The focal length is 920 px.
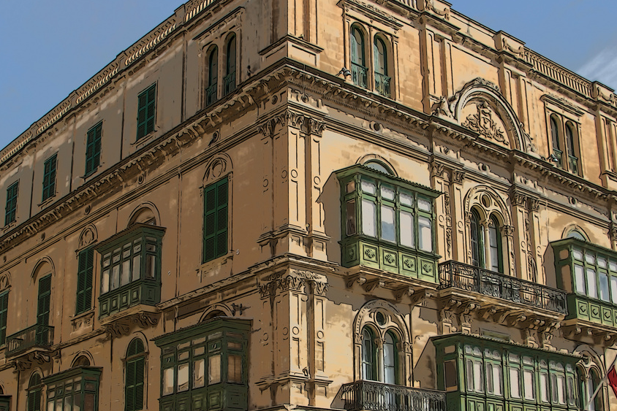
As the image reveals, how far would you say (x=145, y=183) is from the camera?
33.5 meters

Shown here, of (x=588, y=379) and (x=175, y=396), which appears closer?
(x=175, y=396)

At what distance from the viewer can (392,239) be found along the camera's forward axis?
2860 centimetres

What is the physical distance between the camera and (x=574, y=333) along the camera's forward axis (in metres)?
34.1

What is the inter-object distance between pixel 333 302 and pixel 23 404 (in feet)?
55.7

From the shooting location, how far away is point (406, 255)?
94.0ft

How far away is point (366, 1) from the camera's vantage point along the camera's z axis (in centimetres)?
3179

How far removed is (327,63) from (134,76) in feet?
31.2

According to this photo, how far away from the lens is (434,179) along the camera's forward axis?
3134 cm

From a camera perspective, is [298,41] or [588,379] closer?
[298,41]

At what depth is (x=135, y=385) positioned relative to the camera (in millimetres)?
30987

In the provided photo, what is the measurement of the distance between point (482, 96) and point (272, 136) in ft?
33.4

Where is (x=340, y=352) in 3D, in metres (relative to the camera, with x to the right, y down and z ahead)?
(0.92, 4.26, 26.60)

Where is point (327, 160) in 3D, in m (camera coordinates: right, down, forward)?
(0.59, -1.34, 28.34)

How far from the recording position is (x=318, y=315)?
26261 mm

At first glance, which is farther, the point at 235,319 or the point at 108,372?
the point at 108,372

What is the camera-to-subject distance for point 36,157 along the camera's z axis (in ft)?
137

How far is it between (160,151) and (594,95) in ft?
63.1

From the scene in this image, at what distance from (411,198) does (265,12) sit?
7.53m

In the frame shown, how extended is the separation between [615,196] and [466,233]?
1006 cm

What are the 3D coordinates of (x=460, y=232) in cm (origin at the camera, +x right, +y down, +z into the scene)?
(515, 92, 3136)
